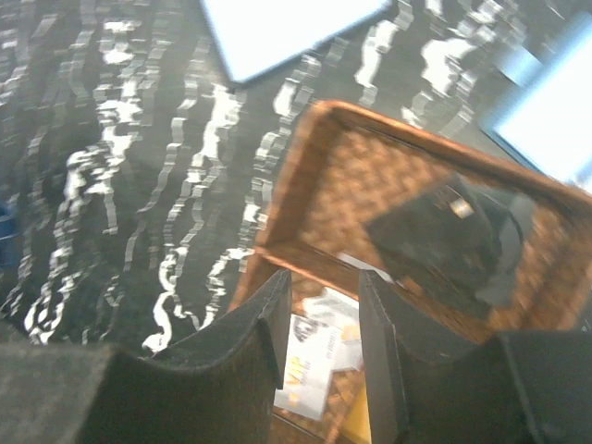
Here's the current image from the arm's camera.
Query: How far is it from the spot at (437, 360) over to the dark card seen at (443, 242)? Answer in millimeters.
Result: Best guess: 257 millimeters.
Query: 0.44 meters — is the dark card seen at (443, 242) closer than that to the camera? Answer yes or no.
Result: yes
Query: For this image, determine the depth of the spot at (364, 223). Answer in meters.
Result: 0.322 meters.
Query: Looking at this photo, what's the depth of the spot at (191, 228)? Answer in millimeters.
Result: I'd estimate 380 millimeters.
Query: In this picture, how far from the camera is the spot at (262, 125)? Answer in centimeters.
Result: I'd estimate 35.2 centimeters.
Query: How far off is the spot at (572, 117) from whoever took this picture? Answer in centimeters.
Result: Roughly 26.4 centimeters from the viewpoint.
